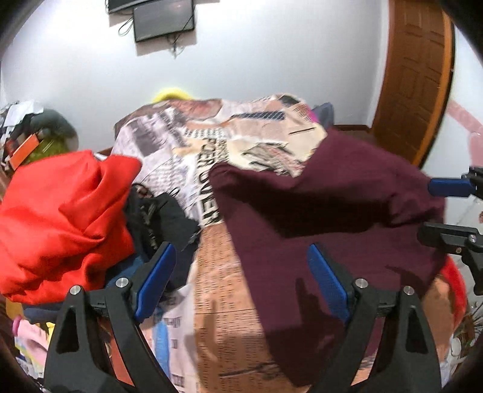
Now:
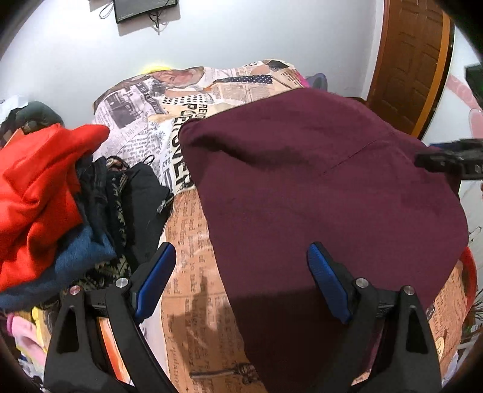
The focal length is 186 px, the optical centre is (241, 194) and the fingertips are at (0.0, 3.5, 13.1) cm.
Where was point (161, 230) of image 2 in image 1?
[192, 258]
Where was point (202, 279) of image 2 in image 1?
[231, 299]
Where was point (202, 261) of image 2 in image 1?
[231, 285]
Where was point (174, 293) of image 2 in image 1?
[206, 310]
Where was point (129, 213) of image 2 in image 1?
[160, 240]
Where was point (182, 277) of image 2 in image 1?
[213, 297]
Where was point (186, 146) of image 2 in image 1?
[218, 191]
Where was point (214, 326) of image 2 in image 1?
[241, 335]
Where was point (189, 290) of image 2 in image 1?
[219, 308]
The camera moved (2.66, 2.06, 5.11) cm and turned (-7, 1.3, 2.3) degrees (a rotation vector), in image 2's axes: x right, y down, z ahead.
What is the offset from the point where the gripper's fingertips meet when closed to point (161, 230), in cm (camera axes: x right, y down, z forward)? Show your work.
Match in image 1: (192, 258)
Lens distortion: too large to triangulate
Depth ≈ 22.5 cm
Right of the camera ≈ -10.5 cm
Down from the camera ≈ 4.7 cm
From the fingertips = (right, down, depth) - fingertips = (-10.5, 4.7, 22.5) - (0.0, 3.5, 13.1) = (-10.5, 1.2, 9.4) cm
Is that point where the fingertips would close? no
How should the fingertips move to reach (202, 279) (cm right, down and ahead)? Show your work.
Match in image 1: (231, 299)
Lens distortion: too large to triangulate
Depth ≈ 17.3 cm
Right of the camera ≈ -4.0 cm
Down from the camera ≈ 8.6 cm
From the fingertips = (right, down, depth) - fingertips = (-4.0, 8.6, 17.3) - (0.0, 3.5, 13.1) = (-4.0, 5.1, 4.2) cm
Is that point where the fingertips would close? no
